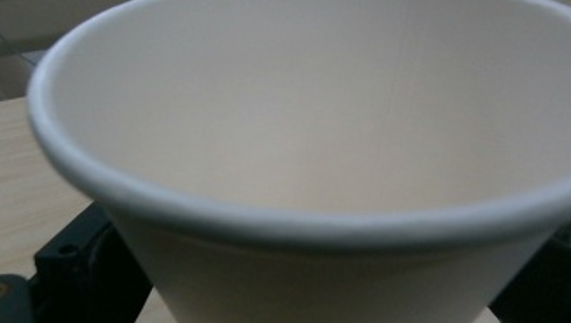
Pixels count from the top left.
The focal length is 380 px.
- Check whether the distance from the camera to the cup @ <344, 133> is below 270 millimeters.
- Yep.
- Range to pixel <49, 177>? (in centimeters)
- 21.0 centimeters.
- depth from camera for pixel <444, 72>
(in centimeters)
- 8.7 centimeters.
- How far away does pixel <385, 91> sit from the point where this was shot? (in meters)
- 0.099 meters.
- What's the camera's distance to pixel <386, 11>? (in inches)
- 3.5 inches.
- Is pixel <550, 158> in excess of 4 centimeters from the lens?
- Yep.
